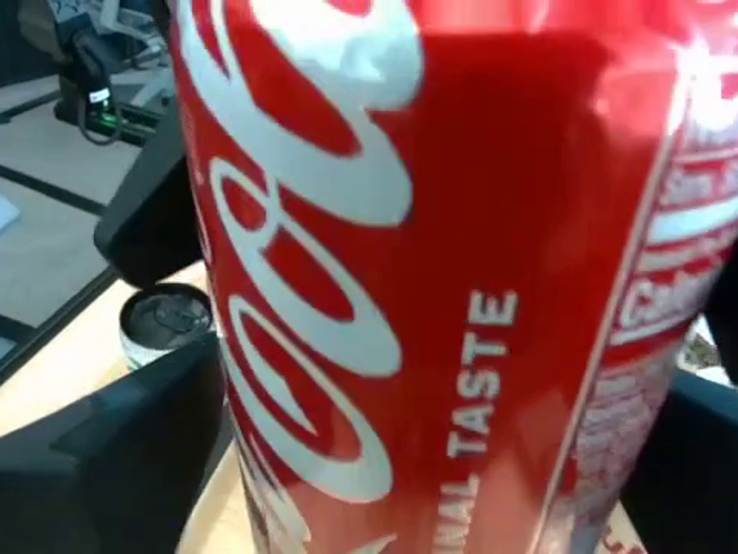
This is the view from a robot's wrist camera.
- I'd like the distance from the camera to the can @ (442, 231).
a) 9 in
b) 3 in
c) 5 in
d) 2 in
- d) 2 in
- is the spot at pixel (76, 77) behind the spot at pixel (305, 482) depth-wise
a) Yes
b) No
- a) Yes
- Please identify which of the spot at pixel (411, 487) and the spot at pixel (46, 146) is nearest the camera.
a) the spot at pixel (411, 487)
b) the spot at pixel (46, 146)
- a) the spot at pixel (411, 487)
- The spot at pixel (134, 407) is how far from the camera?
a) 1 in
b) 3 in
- b) 3 in
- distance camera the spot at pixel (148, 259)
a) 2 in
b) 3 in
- b) 3 in
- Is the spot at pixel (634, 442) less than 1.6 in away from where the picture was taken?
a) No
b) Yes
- a) No
